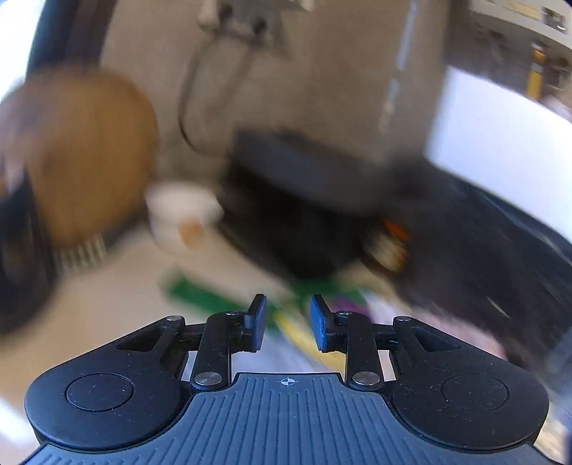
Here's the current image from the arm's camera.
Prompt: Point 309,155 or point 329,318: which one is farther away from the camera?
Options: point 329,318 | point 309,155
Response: point 309,155

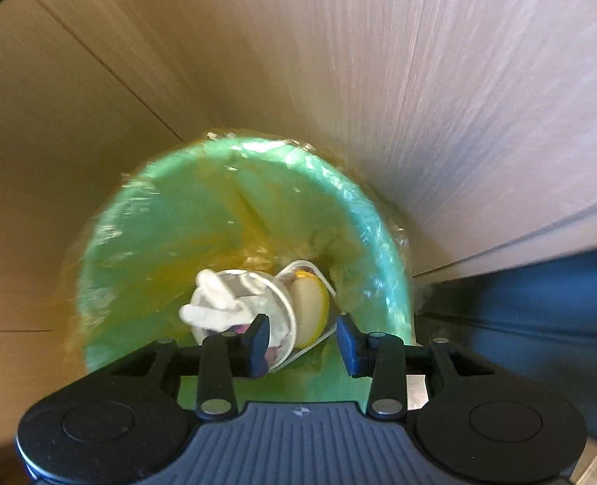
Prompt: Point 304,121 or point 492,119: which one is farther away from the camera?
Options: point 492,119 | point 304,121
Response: point 304,121

